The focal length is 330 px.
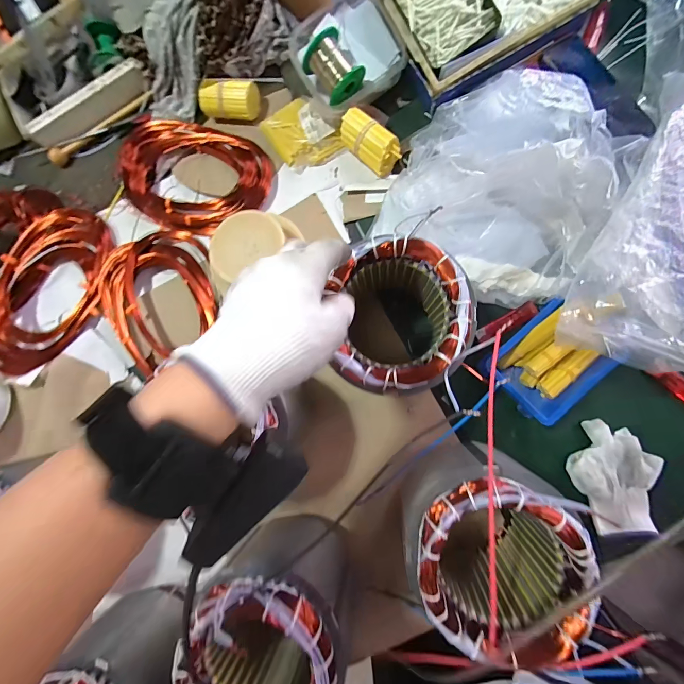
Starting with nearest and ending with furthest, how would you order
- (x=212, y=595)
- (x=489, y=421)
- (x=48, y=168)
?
1. (x=489, y=421)
2. (x=212, y=595)
3. (x=48, y=168)

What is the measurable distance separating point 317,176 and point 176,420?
1.465 ft

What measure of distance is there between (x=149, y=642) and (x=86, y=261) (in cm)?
52.2

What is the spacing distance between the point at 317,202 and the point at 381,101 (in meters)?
0.170

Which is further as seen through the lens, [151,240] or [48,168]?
[48,168]

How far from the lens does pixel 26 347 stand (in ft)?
1.724

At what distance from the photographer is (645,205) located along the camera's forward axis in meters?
0.320

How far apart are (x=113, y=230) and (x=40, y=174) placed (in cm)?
17.2

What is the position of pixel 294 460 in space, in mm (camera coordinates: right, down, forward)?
(-25, 61, 171)

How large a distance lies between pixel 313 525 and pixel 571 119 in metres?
0.580

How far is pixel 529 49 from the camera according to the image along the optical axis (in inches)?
16.41

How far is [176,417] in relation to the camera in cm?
13.3

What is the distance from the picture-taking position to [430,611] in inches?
10.43

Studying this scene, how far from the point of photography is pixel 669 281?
0.292m

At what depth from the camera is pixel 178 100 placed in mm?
504

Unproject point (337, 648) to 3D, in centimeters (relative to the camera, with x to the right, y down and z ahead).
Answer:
(-0.4, 27.6, 29.8)

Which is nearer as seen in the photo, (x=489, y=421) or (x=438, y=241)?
(x=489, y=421)

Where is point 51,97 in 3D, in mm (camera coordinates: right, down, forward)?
(-456, -384, 519)

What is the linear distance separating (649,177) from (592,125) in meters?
0.087

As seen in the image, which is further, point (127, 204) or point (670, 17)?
point (127, 204)

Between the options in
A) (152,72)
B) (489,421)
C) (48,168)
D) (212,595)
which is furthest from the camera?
(48,168)

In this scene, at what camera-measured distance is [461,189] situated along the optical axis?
1.312 ft

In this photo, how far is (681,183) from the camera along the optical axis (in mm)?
314
